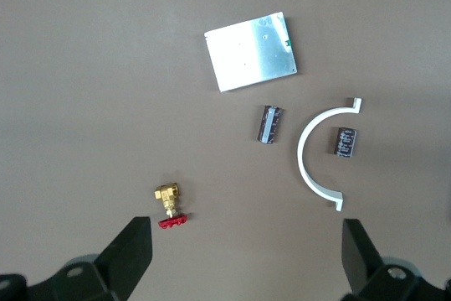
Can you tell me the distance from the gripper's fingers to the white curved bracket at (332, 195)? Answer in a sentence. The Euclidean distance from the gripper fingertips to the white curved bracket at (332, 195) is 42.9 cm.
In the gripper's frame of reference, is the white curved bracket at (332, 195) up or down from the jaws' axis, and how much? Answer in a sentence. In the tool frame, the vertical correction needed to align with the white curved bracket at (332, 195) is 11.6 cm down.
